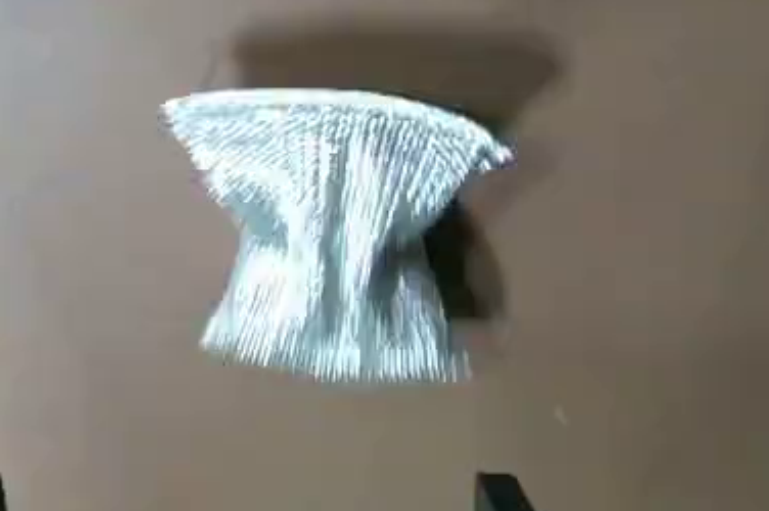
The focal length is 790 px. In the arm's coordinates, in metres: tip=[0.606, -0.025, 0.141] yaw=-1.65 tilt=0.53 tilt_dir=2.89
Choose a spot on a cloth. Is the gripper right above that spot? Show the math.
Cloth: at (336, 234)
Where the gripper would land: (298, 179)
Gap right in the picture ≈ 0.013 m
Gap up in the picture ≈ -0.019 m
Picture right, in the arm's axes = (cos(yaw), sin(yaw)) = (cos(-1.65), sin(-1.65)) = (-0.079, -0.997)
Picture up, in the arm's axes = (-sin(yaw), cos(yaw)) = (0.997, -0.079)
Move = gap right · picture right + gap up · picture up = 0.013 · (-0.079, -0.997) + (-0.019) · (0.997, -0.079) = (-0.020, -0.011) m
Target = tip + move = (0.606, -0.025) + (-0.020, -0.011) = (0.586, -0.036) m
Length of the move = √((-0.020)² + (-0.011)²) = 0.023 m
Lined up (within 0.02 m)? 0.023 ≥ 0.02, so no
